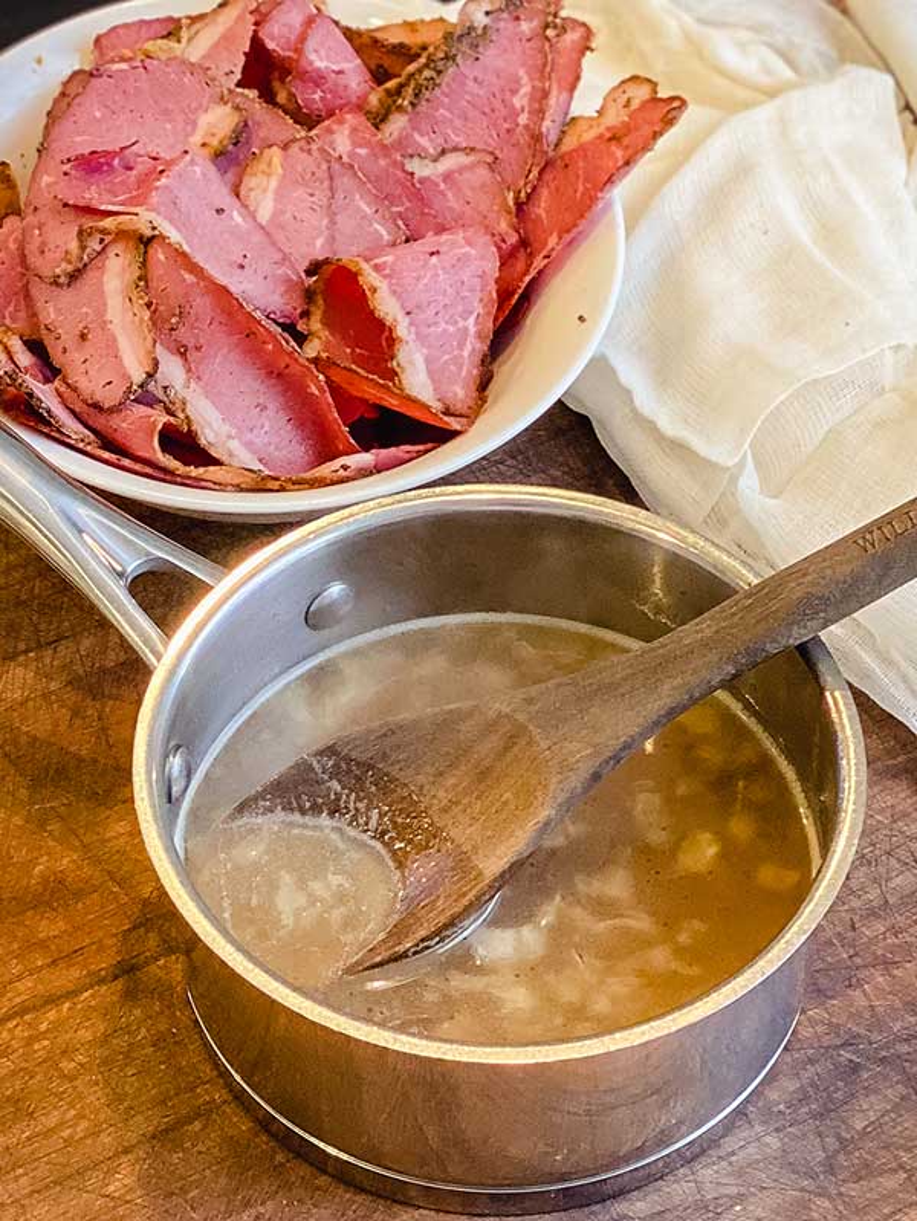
camera distance: the spot at pixel (650, 789) less than the sliced pastrami at pixel (199, 226)? (yes/no) Yes.
the spot at pixel (64, 182) or the spot at pixel (621, 980) nearer to camera Going with the spot at pixel (621, 980).
What's the range from the camera to the spot at pixel (893, 75) in centimeters? About 73 centimetres from the camera.
